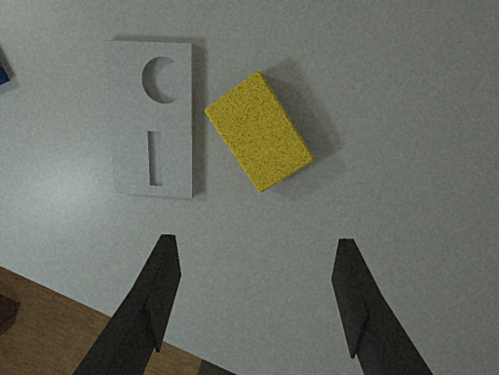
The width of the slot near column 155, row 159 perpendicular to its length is 12 millimetres.
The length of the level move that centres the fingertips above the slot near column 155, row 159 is 110 millimetres.
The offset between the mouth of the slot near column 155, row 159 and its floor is 4 millimetres.
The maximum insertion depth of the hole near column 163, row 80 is 9 millimetres.
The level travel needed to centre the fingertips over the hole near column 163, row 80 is 118 millimetres.
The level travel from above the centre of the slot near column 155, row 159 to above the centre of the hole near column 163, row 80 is 72 millimetres.
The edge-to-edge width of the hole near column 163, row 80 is 40 millimetres.
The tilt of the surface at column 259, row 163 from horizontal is 0°.
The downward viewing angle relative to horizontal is 73°.
